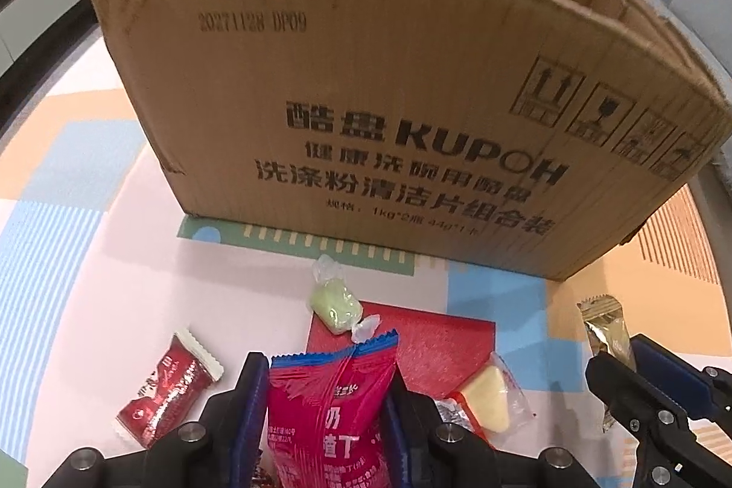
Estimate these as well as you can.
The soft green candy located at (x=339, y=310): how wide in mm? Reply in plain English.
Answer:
26 millimetres, roughly.
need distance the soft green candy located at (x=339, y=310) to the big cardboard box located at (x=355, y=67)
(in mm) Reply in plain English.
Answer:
About 110 millimetres, straight-line.
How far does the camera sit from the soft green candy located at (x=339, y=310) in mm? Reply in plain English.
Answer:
Somewhere near 174 millimetres.
